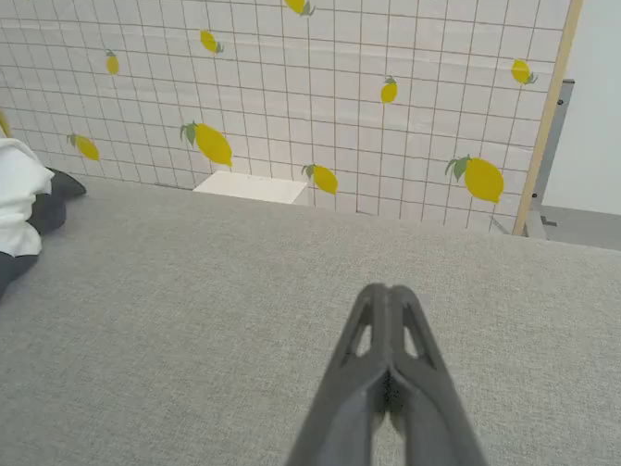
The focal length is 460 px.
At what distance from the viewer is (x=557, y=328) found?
0.304m

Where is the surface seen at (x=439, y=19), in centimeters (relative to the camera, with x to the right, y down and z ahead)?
(22.0, -36.3, 76.9)

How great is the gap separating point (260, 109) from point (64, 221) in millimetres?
602

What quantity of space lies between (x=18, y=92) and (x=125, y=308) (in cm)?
104.7

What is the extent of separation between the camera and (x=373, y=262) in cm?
38.0

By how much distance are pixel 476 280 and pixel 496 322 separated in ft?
0.171

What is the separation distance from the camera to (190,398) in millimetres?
270

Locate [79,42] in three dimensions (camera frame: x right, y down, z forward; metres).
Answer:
(-0.479, -0.398, 1.028)

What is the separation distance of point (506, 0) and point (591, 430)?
27.86 inches

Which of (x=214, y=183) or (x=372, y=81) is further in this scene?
(x=214, y=183)

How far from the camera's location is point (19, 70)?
1.116 m

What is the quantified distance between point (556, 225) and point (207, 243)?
3.049ft

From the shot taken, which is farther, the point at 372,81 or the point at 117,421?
the point at 372,81

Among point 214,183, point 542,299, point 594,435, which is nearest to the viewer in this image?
point 594,435

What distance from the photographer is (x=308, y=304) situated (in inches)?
13.19

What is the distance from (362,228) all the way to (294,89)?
22.31 inches

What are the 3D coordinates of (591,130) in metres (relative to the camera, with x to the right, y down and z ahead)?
(0.614, -0.227, 0.934)

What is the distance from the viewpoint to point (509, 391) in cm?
26.0

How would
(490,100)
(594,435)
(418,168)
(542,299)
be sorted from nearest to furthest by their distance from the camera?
(594,435)
(542,299)
(490,100)
(418,168)

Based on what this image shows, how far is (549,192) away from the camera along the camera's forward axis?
1032mm

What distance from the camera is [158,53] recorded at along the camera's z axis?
3.220ft

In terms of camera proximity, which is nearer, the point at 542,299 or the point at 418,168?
the point at 542,299

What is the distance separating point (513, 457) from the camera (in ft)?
0.739
